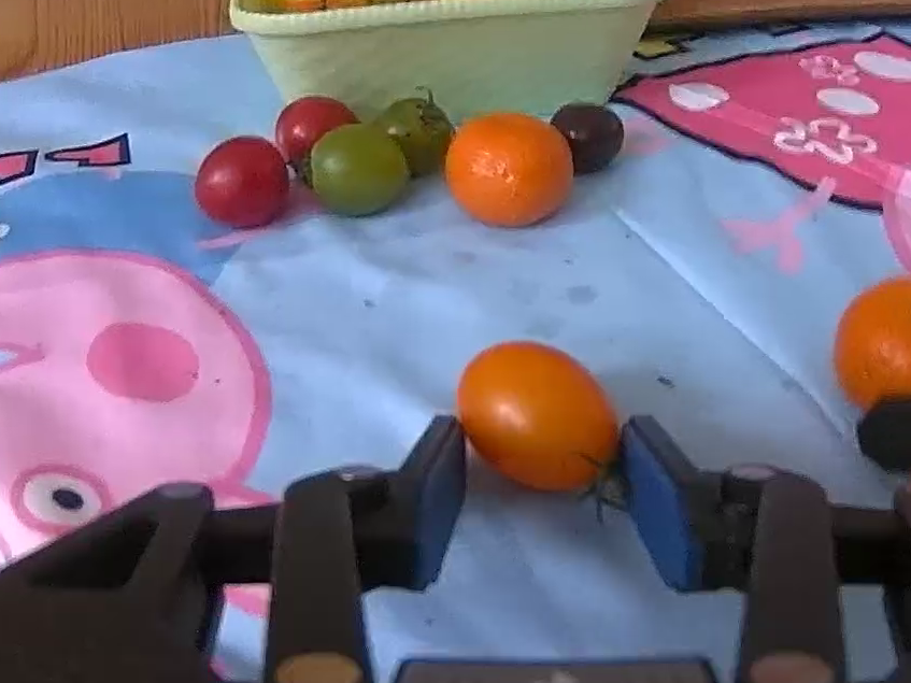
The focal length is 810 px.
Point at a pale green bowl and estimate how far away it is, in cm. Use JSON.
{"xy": [449, 48], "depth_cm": 27.8}
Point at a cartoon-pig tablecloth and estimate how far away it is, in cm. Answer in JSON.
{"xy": [363, 285], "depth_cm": 22.1}
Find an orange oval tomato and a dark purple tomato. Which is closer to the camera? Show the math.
Orange oval tomato: pixel (539, 413), depth ≈ 14.5 cm
Dark purple tomato: pixel (587, 134), depth ≈ 26.9 cm
Compare the depths: 14.5 < 26.9
Closer: orange oval tomato
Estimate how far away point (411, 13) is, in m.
0.260
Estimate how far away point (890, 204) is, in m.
0.269
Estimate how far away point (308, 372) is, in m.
0.192
